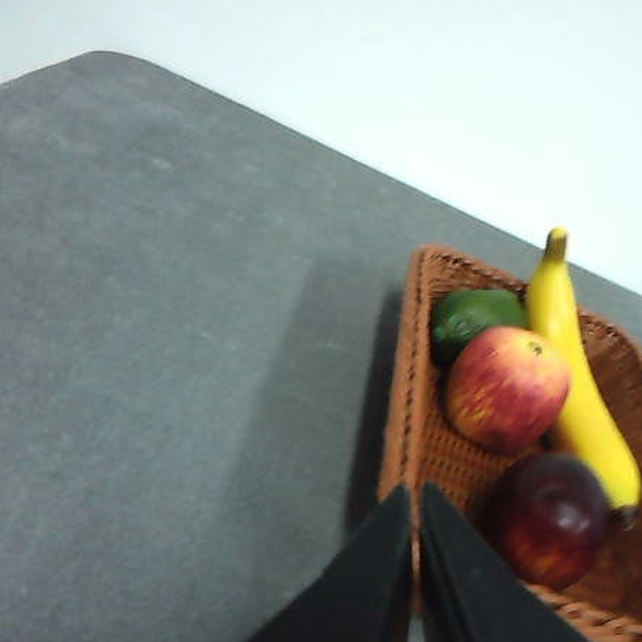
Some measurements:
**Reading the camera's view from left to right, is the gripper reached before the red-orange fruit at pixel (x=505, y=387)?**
yes

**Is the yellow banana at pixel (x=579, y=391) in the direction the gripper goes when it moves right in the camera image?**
yes

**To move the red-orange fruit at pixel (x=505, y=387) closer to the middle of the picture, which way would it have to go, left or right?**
left

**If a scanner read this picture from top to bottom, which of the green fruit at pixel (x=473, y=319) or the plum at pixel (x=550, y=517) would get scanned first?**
the green fruit

